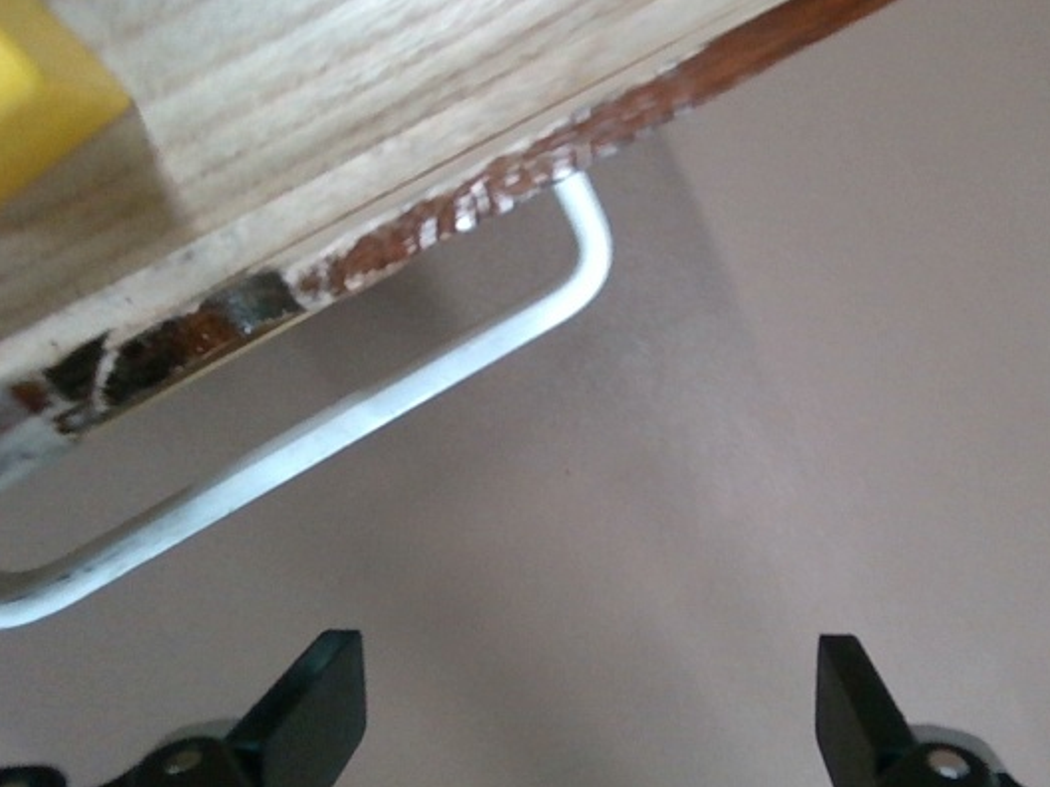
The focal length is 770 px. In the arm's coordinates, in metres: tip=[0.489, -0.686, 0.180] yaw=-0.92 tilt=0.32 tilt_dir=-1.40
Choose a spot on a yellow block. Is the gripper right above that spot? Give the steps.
Yellow block: at (56, 94)
Spot straight below the gripper: (494, 436)
Gap right in the picture ≈ -0.095 m
Gap up in the picture ≈ 0.123 m
Picture right, in the arm's axes = (cos(yaw), sin(yaw)) = (cos(-0.92), sin(-0.92)) = (0.606, -0.796)
Picture up, in the arm's axes = (-sin(yaw), cos(yaw)) = (0.796, 0.606)
Move = gap right × picture right + gap up × picture up = -0.095 × (0.606, -0.796) + 0.123 × (0.796, 0.606) = (0.040, 0.150) m
Goal = tip + move = (0.489, -0.686) + (0.040, 0.150) = (0.529, -0.536) m
Length of the move = √(0.040² + 0.150²) = 0.155 m
Lined up (within 0.02 m)? 0.155 ≥ 0.02, so no
